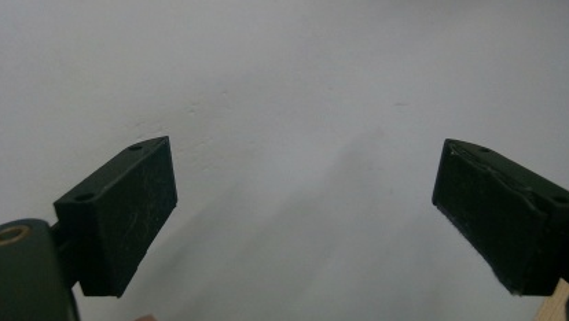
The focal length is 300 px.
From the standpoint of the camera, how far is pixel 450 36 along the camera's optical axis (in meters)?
0.191

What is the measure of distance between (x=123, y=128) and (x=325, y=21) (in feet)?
0.430

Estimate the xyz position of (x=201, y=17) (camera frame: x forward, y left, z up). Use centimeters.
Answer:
(17.4, 4.9, 8.5)

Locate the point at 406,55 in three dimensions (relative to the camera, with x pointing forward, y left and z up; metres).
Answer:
(0.183, -0.075, 0.065)

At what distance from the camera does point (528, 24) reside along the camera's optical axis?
8.17 inches

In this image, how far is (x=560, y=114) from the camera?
0.185m

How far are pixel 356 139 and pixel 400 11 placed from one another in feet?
0.334

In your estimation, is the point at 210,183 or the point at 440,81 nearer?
the point at 210,183

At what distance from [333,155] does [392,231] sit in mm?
47

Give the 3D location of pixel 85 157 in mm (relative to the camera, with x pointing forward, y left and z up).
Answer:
(134, 90, 2)

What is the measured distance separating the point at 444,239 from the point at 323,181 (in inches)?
2.69

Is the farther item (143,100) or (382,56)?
(382,56)

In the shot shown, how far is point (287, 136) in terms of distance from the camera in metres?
0.155

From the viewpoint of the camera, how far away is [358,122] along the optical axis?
0.537 ft

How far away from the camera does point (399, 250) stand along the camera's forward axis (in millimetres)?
144

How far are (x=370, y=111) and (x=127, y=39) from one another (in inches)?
5.52

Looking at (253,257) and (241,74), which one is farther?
(241,74)

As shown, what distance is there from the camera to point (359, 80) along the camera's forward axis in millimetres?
173

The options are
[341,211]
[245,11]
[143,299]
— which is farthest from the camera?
[245,11]

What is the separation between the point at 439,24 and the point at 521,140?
9.0 cm

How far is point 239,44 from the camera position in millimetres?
167

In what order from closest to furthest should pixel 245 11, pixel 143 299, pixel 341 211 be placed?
pixel 143 299, pixel 341 211, pixel 245 11

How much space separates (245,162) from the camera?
147mm
